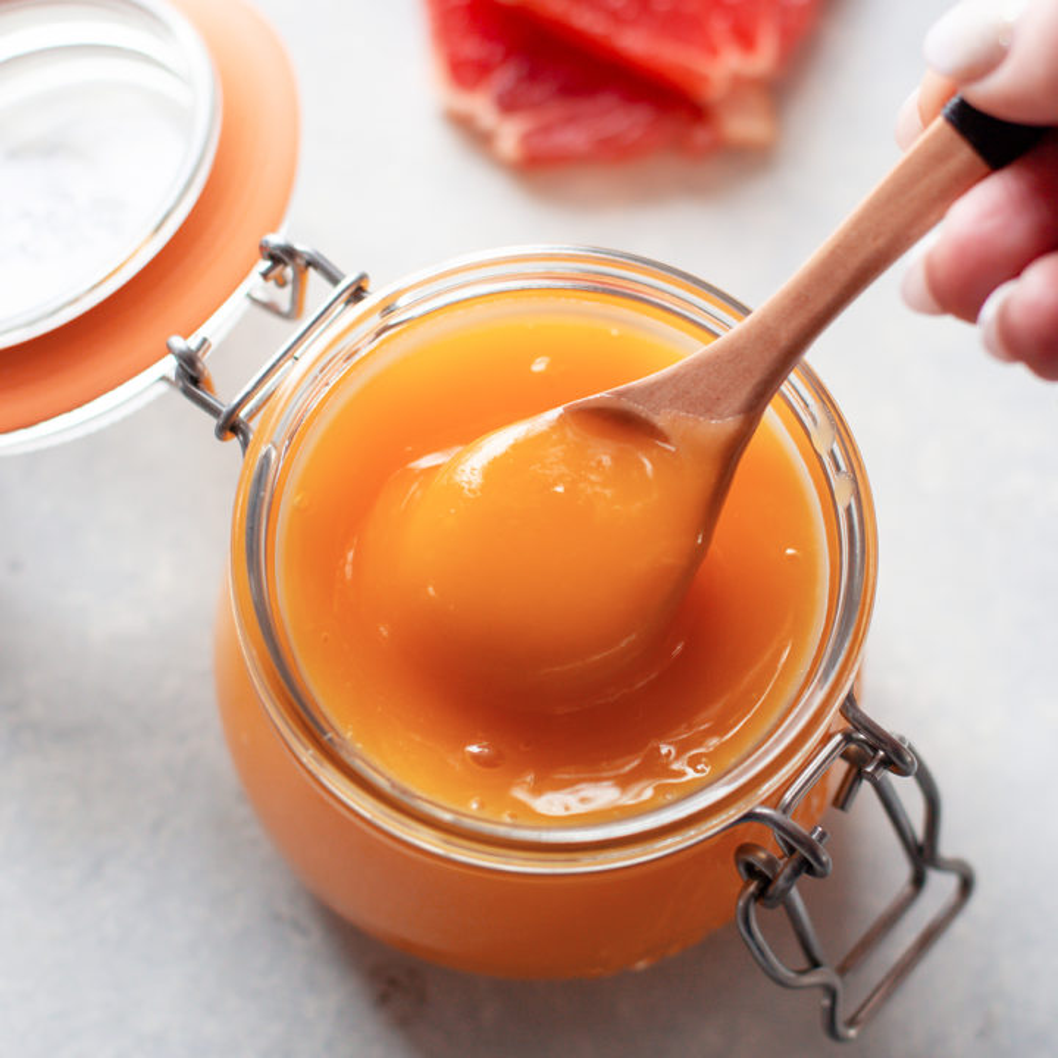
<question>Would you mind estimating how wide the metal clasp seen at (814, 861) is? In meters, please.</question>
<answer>approx. 0.032 m</answer>
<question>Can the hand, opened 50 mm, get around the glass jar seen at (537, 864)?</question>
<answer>nope</answer>
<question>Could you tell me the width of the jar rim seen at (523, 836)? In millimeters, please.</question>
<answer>approx. 84 mm</answer>
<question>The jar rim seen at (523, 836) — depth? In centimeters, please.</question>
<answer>approx. 23.7 cm</answer>
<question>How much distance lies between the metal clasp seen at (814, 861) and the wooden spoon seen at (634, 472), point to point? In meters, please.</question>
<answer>approx. 0.056 m</answer>
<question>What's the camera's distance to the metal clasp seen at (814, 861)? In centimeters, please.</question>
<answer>approx. 24.4 cm</answer>
